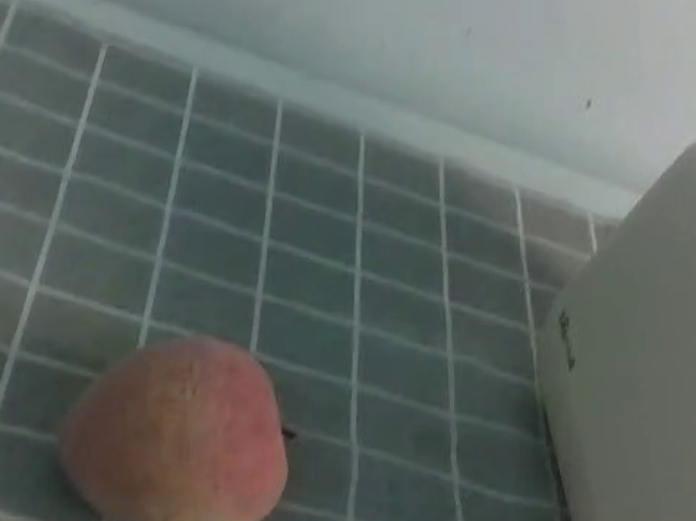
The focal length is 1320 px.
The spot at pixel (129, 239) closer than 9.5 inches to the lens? no
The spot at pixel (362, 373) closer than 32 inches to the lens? yes
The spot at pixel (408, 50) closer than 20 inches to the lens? no
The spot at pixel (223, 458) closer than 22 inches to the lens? yes
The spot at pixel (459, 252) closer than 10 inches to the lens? no
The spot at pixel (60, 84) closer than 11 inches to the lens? no
